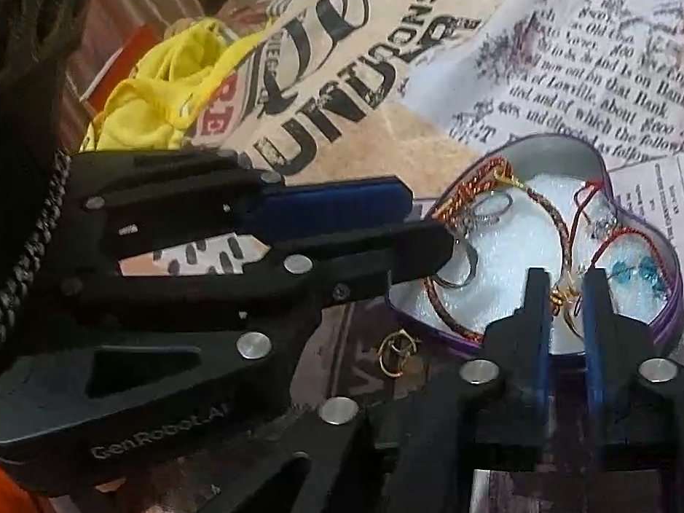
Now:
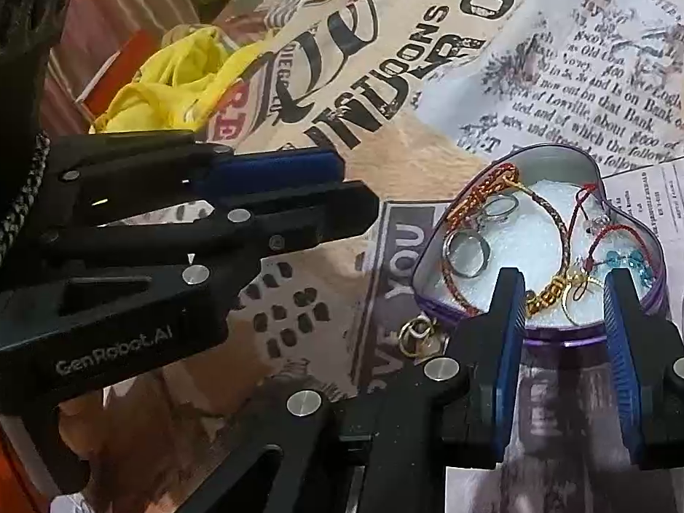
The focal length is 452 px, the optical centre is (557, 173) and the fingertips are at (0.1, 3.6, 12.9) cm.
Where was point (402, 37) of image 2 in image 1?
[394, 20]
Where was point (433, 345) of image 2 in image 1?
[415, 364]
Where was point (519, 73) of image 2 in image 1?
[516, 54]
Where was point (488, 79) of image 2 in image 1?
[482, 61]
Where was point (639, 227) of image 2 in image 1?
[650, 230]
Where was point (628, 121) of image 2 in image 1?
[639, 106]
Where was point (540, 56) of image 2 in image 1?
[540, 35]
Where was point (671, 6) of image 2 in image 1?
out of view
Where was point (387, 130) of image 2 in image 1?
[372, 120]
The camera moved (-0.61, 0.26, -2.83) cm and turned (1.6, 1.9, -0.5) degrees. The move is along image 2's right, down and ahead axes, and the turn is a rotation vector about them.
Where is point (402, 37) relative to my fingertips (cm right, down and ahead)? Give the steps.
Same point in image 1: (394, 20)
Lens distortion: too large to triangulate
Depth ≈ 32.3 cm
Right of the camera ≈ -11.9 cm
Down from the camera ≈ -10.5 cm
Offset = (right, down, depth) - fingertips = (-11.9, -10.5, 32.3) - (0.1, 3.6, 12.9) = (-12.0, -14.1, 19.4) cm
Between the fingers? no
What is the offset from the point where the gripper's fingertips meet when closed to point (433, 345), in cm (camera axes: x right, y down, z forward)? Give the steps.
Same point in image 1: (415, 364)
Lens distortion: too large to triangulate
Depth ≈ 18.3 cm
Right of the camera ≈ -5.4 cm
Down from the camera ≈ 7.6 cm
Offset = (right, down, depth) - fingertips = (-5.4, 7.6, 18.3) - (0.1, 3.6, 12.9) = (-5.5, 4.0, 5.4) cm
Between the fingers? no
